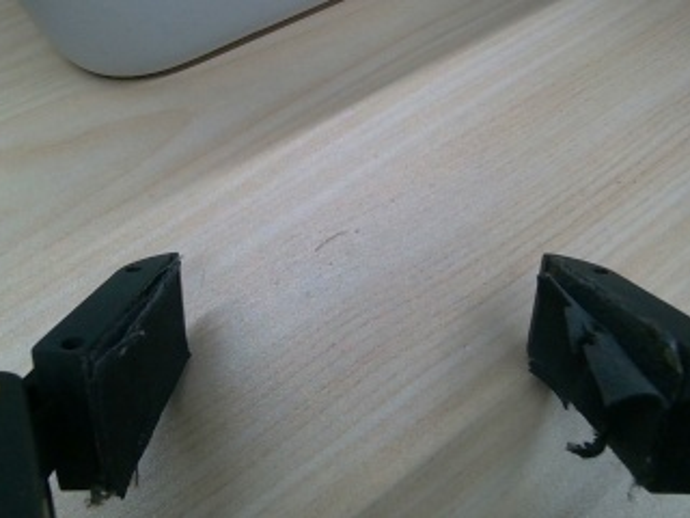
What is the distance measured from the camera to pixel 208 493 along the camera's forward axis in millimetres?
89

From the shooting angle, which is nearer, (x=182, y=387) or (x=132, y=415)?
(x=132, y=415)

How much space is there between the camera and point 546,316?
85 millimetres

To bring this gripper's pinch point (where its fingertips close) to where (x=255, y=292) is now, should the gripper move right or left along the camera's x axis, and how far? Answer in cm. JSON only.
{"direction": "left", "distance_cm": 2.4}

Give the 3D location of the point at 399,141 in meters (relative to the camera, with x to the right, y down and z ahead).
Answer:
(0.015, -0.033, 0.133)

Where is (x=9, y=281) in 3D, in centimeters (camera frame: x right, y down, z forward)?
(-8.1, 0.5, 10.8)

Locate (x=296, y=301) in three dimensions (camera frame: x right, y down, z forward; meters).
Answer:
(-0.011, 0.010, 0.109)

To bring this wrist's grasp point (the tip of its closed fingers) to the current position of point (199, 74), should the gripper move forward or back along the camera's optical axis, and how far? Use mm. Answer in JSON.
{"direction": "forward", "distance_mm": 29}

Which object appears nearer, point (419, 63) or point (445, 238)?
point (445, 238)

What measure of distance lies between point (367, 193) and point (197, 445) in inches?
2.87

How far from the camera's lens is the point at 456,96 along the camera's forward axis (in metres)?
0.142

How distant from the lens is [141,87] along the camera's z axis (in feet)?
0.457

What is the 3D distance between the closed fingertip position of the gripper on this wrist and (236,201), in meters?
0.040

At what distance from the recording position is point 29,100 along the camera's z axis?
0.135 meters

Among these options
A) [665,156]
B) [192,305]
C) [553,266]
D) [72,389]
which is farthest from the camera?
[665,156]

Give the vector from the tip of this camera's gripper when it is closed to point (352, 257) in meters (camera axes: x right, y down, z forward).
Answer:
(-0.002, -0.008, 0.001)

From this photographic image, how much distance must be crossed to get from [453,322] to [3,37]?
0.550 ft

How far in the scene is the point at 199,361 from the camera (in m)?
0.101

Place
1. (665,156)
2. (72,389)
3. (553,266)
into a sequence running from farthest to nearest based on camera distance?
(665,156), (553,266), (72,389)

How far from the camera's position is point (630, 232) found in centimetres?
12.2

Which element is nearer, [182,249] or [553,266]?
[553,266]

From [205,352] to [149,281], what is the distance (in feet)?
0.103

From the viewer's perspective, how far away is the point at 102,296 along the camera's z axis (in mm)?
71

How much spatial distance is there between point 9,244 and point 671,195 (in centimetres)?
17.2

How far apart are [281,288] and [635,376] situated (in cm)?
7.1

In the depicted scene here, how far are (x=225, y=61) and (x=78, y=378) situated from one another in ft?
0.384

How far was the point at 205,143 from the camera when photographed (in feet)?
0.427
